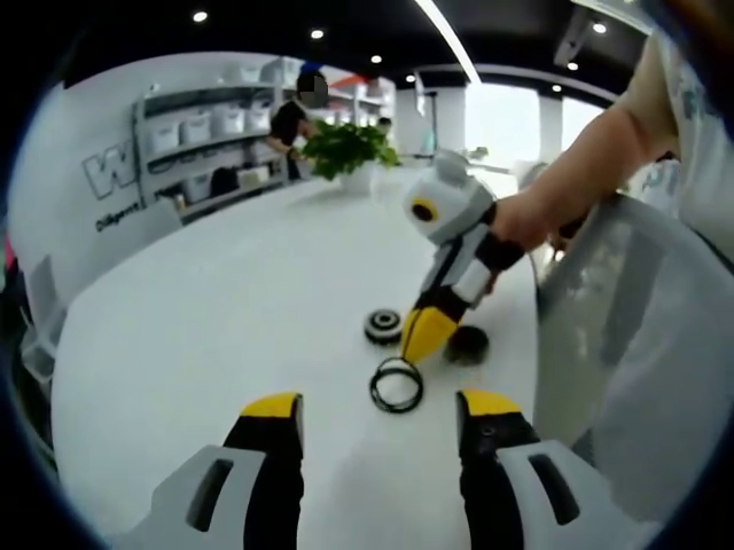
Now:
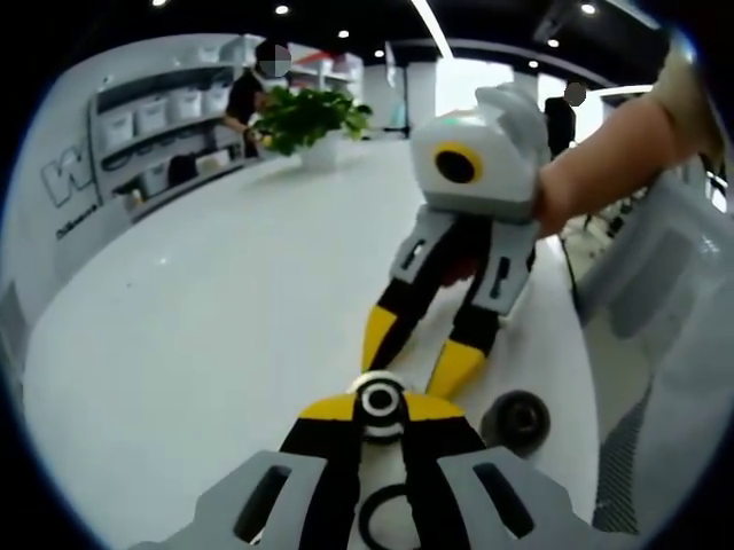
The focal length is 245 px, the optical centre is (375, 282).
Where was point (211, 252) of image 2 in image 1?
[275, 250]
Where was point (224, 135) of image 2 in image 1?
[263, 152]
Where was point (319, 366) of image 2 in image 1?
[357, 311]
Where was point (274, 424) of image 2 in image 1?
[327, 338]
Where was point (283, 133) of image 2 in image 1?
[327, 160]
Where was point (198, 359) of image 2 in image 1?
[275, 309]
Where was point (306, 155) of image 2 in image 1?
[346, 180]
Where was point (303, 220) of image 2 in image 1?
[346, 233]
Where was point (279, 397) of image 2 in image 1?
[331, 325]
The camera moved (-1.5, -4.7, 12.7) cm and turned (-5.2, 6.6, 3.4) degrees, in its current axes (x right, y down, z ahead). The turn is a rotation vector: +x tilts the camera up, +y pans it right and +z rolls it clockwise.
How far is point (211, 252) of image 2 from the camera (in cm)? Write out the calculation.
In image 1: (275, 250)
Lens distortion: too large to triangulate
Depth ~ 30.7 cm
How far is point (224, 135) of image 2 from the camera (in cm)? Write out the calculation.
In image 1: (263, 152)
Lens distortion: too large to triangulate
Depth ~ 197.4 cm
